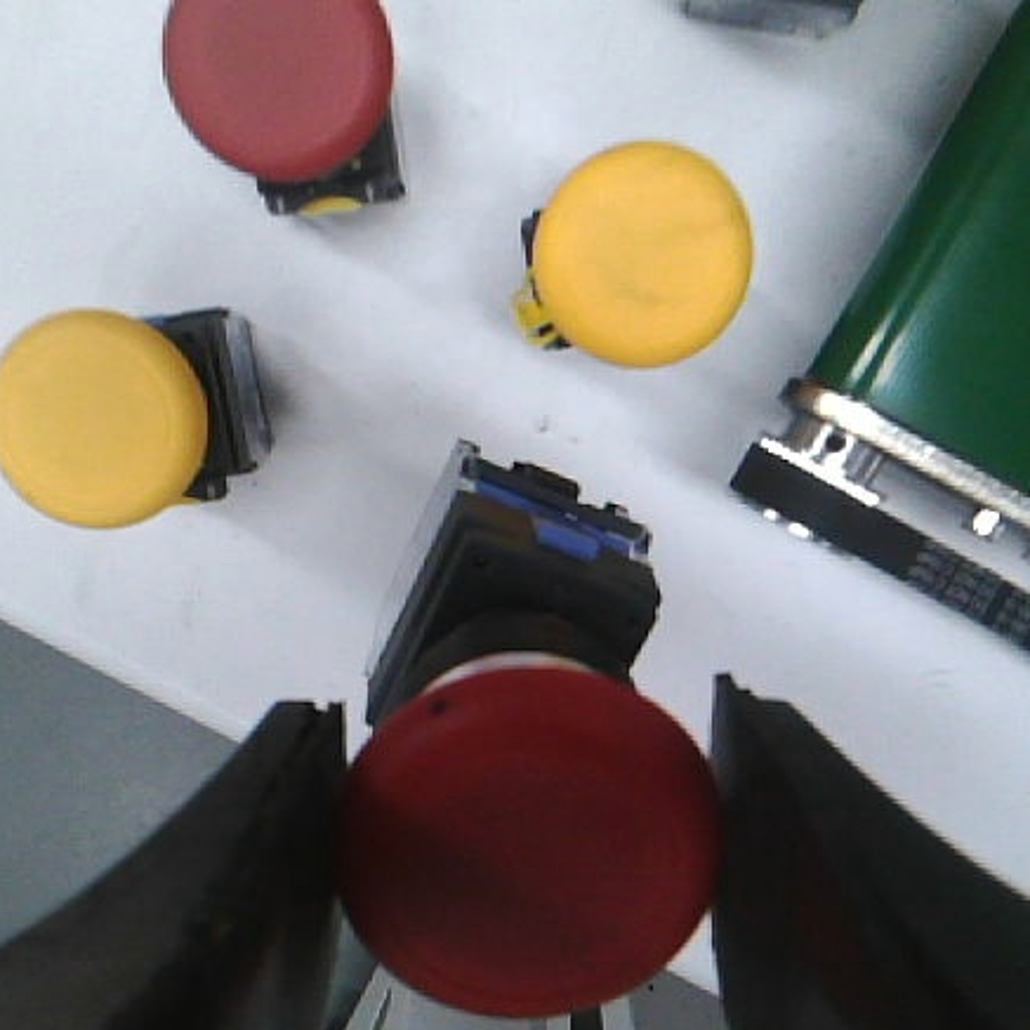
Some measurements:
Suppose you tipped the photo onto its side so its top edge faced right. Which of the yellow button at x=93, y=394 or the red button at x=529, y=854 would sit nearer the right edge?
the yellow button
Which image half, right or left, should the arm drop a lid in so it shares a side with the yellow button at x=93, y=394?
left
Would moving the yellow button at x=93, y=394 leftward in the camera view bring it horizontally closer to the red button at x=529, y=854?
no
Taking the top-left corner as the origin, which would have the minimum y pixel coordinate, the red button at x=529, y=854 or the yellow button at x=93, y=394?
the yellow button
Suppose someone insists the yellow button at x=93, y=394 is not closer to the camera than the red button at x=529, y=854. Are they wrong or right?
right
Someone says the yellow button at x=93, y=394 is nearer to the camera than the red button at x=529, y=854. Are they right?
no
